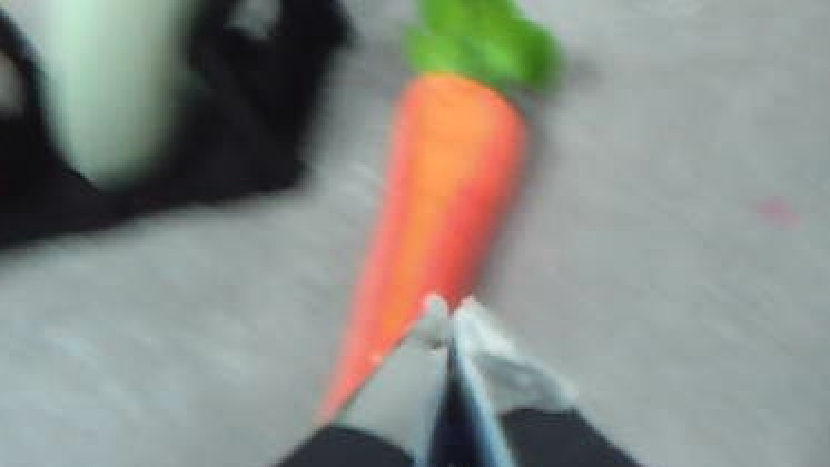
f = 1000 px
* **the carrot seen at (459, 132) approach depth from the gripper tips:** 19.5 cm
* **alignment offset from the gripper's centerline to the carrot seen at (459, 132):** right 0.2 cm, down 4.5 cm
